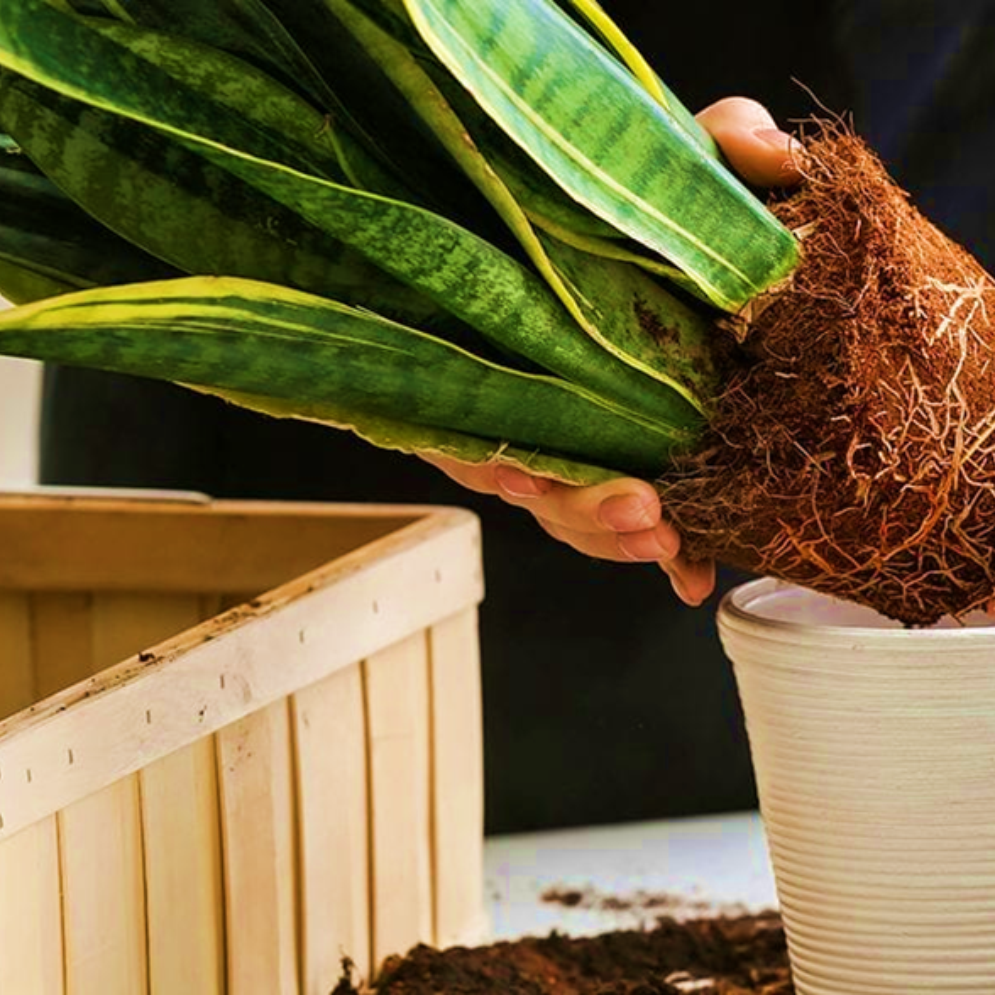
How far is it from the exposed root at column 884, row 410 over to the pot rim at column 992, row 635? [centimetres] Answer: 7.7
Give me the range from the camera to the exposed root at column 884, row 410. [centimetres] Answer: 93.1
